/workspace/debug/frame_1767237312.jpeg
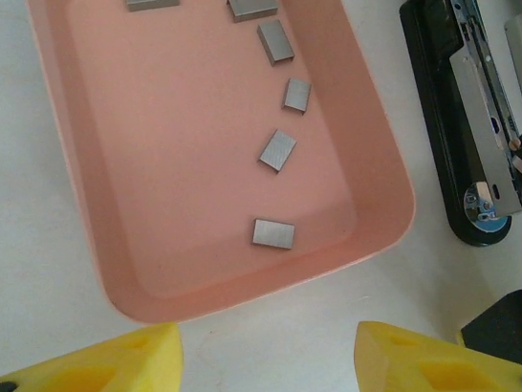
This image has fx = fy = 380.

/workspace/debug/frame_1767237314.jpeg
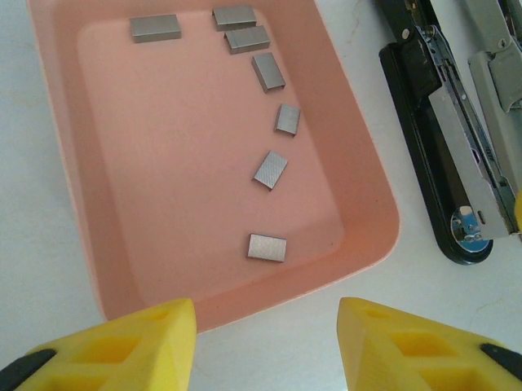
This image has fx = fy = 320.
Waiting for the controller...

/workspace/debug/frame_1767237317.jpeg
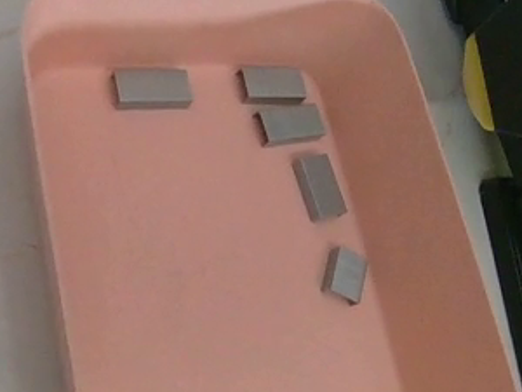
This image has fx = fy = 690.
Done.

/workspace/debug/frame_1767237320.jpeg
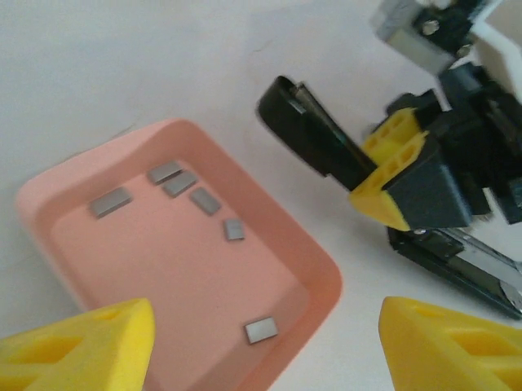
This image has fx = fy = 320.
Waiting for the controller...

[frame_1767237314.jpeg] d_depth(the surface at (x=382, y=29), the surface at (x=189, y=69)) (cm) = 4.2
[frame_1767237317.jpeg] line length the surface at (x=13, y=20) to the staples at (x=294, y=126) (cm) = 10.5
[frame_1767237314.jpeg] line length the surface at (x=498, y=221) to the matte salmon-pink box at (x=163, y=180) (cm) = 18.0
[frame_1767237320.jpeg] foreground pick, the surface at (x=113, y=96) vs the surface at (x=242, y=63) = surface at (x=113, y=96)
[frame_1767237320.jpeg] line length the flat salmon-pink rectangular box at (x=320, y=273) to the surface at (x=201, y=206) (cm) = 10.2
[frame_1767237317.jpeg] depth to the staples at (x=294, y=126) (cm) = 25.2
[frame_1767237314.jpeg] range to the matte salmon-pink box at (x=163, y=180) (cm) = 16.9
